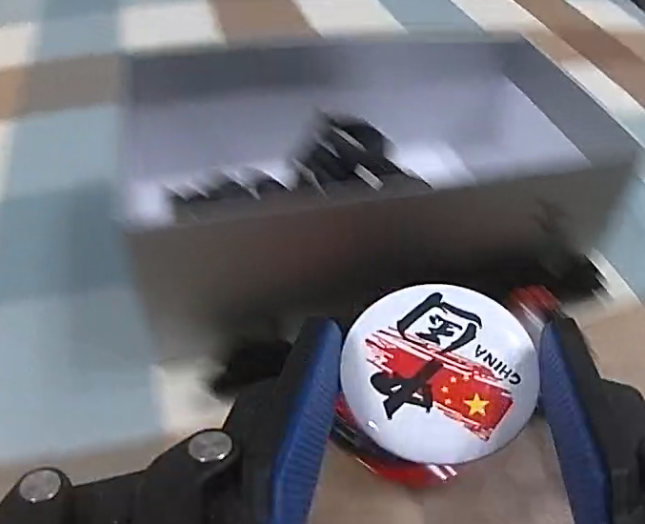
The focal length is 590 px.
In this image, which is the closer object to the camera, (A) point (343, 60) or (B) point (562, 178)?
(B) point (562, 178)

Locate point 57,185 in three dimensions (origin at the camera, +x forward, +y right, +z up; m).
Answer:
(0.252, -0.124, 0.031)

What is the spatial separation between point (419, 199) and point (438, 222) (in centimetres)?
1.4

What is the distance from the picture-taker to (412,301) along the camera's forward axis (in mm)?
131

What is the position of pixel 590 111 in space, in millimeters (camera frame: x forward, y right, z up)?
(219, 110, 61)

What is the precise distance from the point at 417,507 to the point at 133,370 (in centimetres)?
10.2

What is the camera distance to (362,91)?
0.252m

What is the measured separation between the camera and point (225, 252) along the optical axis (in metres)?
0.162

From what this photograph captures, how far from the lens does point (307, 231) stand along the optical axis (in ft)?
0.548

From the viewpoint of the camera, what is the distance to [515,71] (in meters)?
0.261

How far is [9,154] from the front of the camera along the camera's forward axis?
0.867 ft

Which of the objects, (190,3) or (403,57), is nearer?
(403,57)

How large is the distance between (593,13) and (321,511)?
1.611 ft

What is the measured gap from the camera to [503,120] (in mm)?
277

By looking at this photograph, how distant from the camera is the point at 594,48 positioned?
40.4 centimetres

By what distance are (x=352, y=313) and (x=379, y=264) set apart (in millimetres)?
24

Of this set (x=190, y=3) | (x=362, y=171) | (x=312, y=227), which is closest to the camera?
(x=312, y=227)

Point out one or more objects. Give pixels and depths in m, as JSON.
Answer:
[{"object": "grey open box", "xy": [383, 208], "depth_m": 0.169}, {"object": "round white pin badge", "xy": [440, 379], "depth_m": 0.119}]
